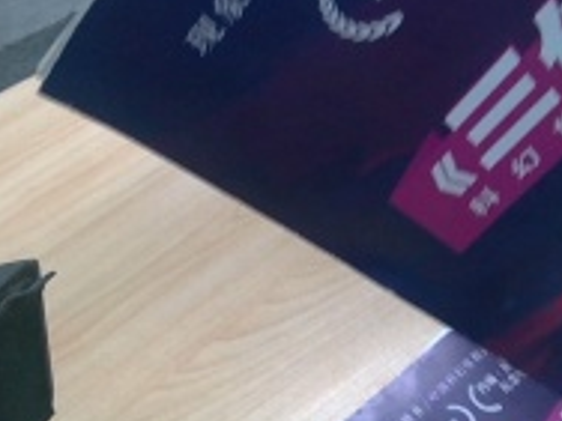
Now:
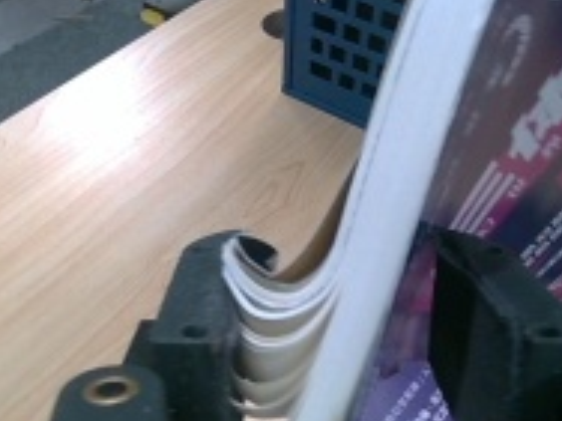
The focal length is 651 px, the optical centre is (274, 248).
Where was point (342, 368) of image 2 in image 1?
moved
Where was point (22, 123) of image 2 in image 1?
hidden
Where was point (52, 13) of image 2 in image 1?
out of view
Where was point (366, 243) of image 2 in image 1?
moved
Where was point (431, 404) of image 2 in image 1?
[501, 370]
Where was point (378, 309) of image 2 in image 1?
moved
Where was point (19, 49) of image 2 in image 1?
out of view
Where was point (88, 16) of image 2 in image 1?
out of view
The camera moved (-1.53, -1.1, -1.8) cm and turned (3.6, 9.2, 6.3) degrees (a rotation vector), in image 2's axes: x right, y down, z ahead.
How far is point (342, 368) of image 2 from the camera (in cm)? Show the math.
In image 1: it moved, so can't triangulate
Depth by eye: about 10.4 cm
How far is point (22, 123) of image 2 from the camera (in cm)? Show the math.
In image 1: hidden, so can't triangulate
Depth by eye: about 44.4 cm
